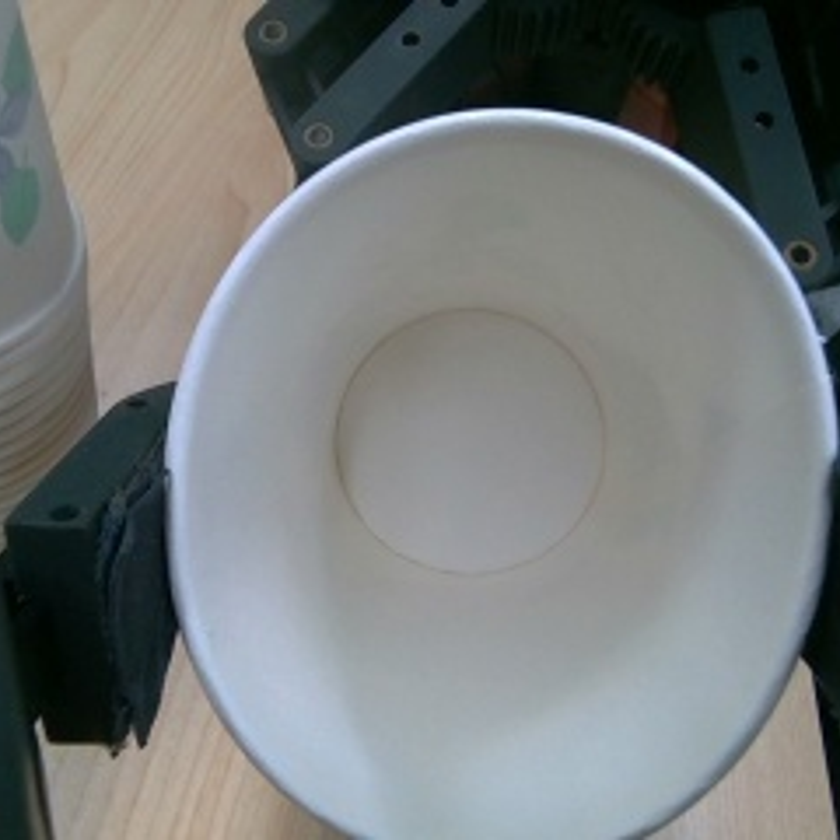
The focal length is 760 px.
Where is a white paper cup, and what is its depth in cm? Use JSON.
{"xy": [505, 435], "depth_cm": 13.7}
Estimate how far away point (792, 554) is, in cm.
8.4
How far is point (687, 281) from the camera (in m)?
0.09
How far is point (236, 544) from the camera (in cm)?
9.1
